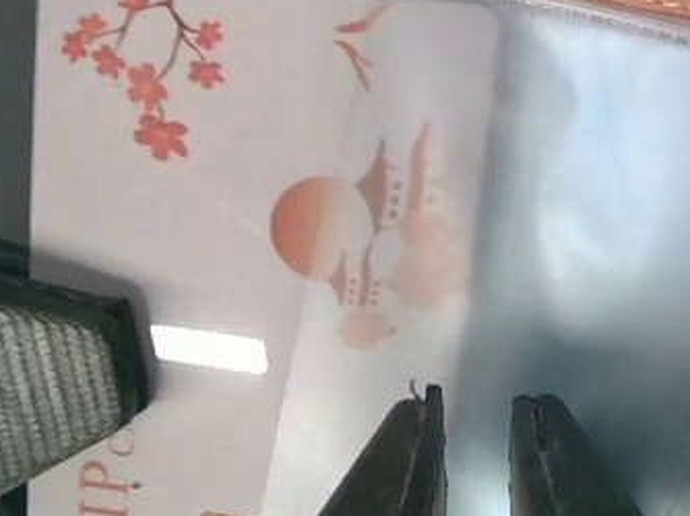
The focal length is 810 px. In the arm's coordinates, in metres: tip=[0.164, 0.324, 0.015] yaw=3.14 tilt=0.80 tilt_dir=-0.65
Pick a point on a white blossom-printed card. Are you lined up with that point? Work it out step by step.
White blossom-printed card: at (261, 147)
Spot straight below the gripper: (479, 440)
Error right in the picture ≈ -0.019 m
Error up in the picture ≈ 0.035 m
Picture right, in the arm's axes = (cos(yaw), sin(yaw)) = (cos(3.14), sin(3.14)) = (-1.000, 0.002)
Picture up, in the arm's axes = (-sin(yaw), cos(yaw)) = (-0.002, -1.000)
Move = error right × picture right + error up × picture up = -0.019 × (-1.000, 0.002) + 0.035 × (-0.002, -1.000) = (0.019, -0.035) m
Goal = tip + move = (0.164, 0.324) + (0.019, -0.035) = (0.183, 0.289) m
Length of the move = √(0.019² + (-0.035)²) = 0.040 m
Lined up (within 0.02 m)? 0.040 ≥ 0.02, so no
